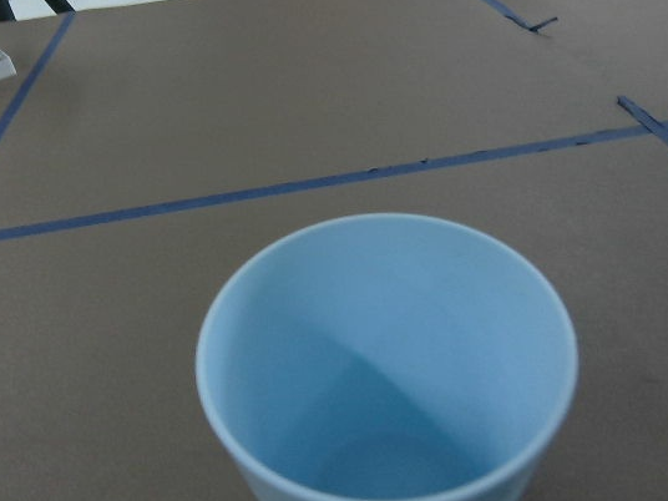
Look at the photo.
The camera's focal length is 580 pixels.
depth reading for pixel (x=575, y=323): 22.5 centimetres
measured depth of pixel (x=411, y=364): 16.7 centimetres
pixel (x=404, y=308) camera depth: 15.8 centimetres
lens-to-pixel (x=252, y=464) distance: 10.8 centimetres
closest to lens, pixel (x=367, y=18) or pixel (x=136, y=173): Pixel (x=136, y=173)
pixel (x=29, y=239) camera depth: 29.7 centimetres
